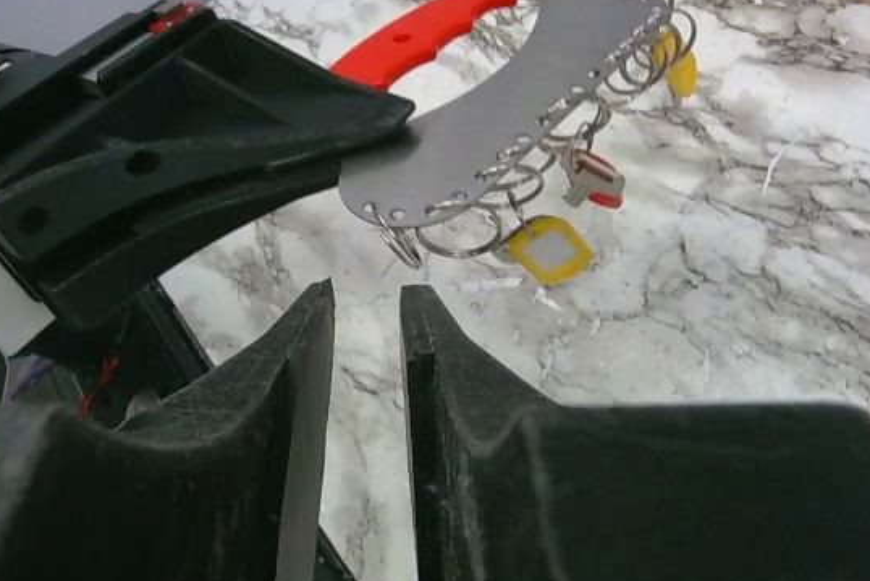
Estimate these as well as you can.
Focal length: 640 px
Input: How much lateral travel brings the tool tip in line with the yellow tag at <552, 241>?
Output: Right: 5.9 cm.
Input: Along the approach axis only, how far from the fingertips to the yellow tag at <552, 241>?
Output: Approximately 4.5 cm.
